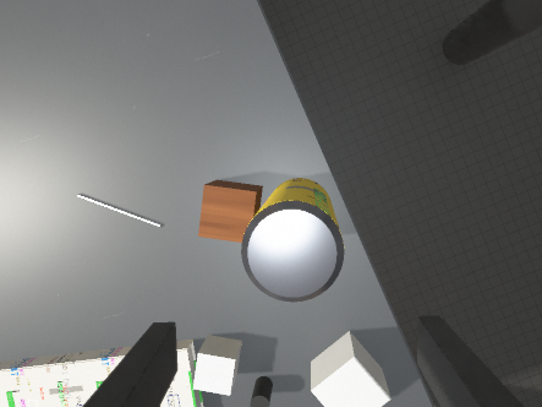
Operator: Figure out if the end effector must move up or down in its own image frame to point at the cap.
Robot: down
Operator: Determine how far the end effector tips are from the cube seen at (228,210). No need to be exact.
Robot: 19 cm
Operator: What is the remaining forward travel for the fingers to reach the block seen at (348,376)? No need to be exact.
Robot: 18 cm
